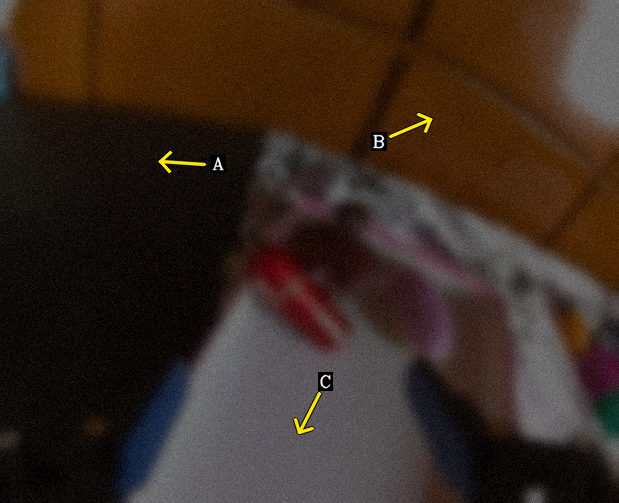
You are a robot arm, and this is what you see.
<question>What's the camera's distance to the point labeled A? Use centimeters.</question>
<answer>~28.6 cm</answer>
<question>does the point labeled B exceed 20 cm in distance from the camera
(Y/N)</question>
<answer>Y</answer>
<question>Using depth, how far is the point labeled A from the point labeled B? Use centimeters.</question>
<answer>~31.3 cm</answer>
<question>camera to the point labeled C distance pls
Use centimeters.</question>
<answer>~15.5 cm</answer>
